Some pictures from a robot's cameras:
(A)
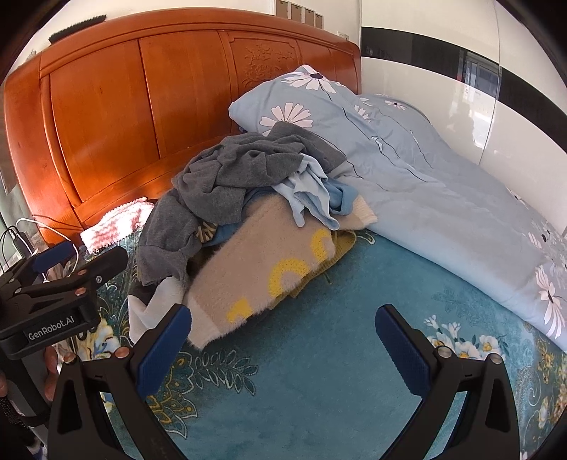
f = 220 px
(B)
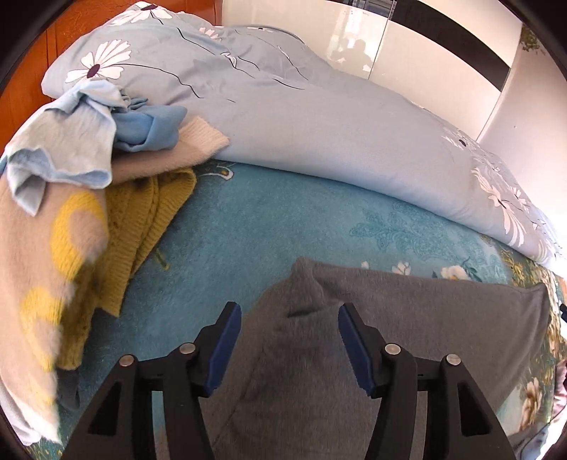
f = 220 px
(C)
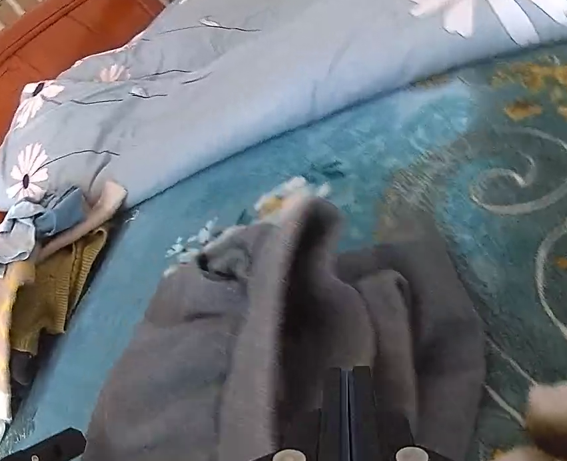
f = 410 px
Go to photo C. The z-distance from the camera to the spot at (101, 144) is 0.812 m.
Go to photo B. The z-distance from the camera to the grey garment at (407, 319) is 0.187 m.
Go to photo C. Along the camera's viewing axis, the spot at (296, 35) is 0.620 m out.
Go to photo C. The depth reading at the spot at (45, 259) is 0.589 m.
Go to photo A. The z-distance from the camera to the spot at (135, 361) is 0.061 m.
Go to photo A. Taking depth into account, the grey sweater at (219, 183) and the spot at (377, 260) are 0.338 m apart.
